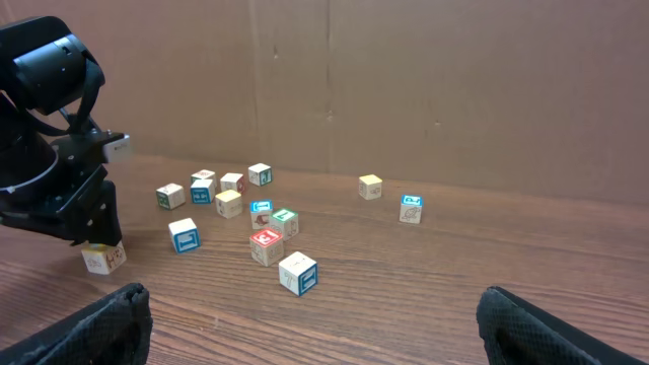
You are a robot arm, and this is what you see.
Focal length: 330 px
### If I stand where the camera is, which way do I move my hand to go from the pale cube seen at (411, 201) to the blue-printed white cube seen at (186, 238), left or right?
left

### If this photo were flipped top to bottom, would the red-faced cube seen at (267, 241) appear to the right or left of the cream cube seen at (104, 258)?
right

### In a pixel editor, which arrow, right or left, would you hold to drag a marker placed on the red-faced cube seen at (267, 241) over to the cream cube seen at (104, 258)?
left

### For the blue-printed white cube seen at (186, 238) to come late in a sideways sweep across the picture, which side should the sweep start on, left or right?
right

